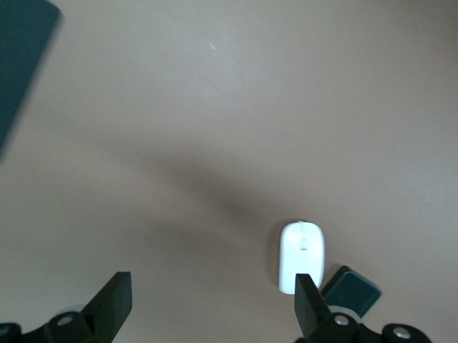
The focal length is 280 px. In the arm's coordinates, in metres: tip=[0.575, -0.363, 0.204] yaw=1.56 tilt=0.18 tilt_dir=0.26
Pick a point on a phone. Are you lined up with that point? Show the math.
Phone: at (351, 290)
Spot straight below the gripper: (215, 179)
Error right in the image ≈ 0.194 m
Error up in the image ≈ -0.171 m
Image right, in the arm's axes = (cos(yaw), sin(yaw)) = (cos(1.56), sin(1.56)) = (0.011, 1.000)
Image up, in the arm's axes = (-sin(yaw), cos(yaw)) = (-1.000, 0.011)
Move = error right * image right + error up * image up = 0.194 * (0.011, 1.000) + (-0.171) * (-1.000, 0.011) = (0.173, 0.192) m
Goal = tip + move = (0.575, -0.363) + (0.173, 0.192) = (0.748, -0.171) m
Length of the move = sqrt(0.173^2 + 0.192^2) = 0.258 m
Lined up (within 0.02 m)? 0.258 >= 0.02, so no
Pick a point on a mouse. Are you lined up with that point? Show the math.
Mouse: at (302, 256)
Spot straight below the gripper: (215, 179)
Error right in the image ≈ 0.115 m
Error up in the image ≈ -0.106 m
Image right, in the arm's axes = (cos(yaw), sin(yaw)) = (cos(1.56), sin(1.56)) = (0.011, 1.000)
Image up, in the arm's axes = (-sin(yaw), cos(yaw)) = (-1.000, 0.011)
Move = error right * image right + error up * image up = 0.115 * (0.011, 1.000) + (-0.106) * (-1.000, 0.011) = (0.107, 0.114) m
Goal = tip + move = (0.575, -0.363) + (0.107, 0.114) = (0.682, -0.249) m
Length of the move = sqrt(0.107^2 + 0.114^2) = 0.156 m
Lined up (within 0.02 m)? 0.156 >= 0.02, so no
